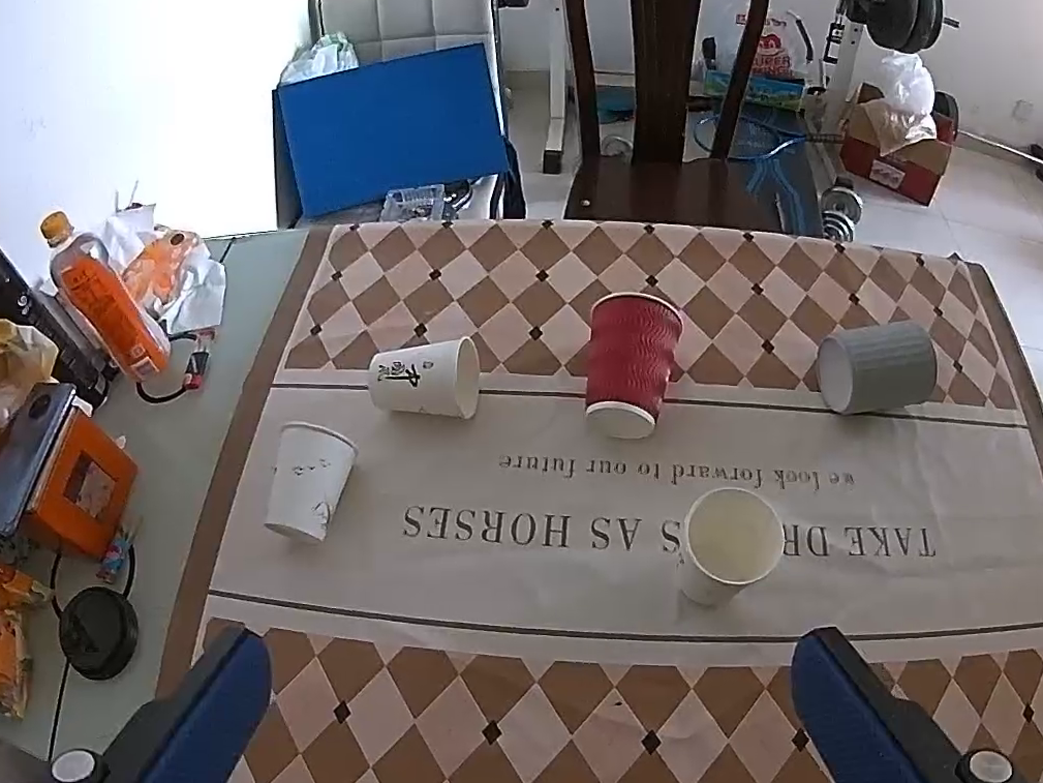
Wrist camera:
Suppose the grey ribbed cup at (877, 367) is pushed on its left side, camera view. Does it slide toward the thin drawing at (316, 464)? No
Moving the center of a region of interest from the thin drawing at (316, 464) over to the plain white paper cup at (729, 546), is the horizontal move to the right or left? Right
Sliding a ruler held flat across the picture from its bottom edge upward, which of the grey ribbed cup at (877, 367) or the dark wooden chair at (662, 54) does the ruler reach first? The grey ribbed cup
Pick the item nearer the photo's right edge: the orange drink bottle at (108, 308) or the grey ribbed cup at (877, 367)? The grey ribbed cup
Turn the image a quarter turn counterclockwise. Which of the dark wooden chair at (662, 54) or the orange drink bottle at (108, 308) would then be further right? The orange drink bottle
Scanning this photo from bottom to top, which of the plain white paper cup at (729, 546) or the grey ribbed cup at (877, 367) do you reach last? The grey ribbed cup
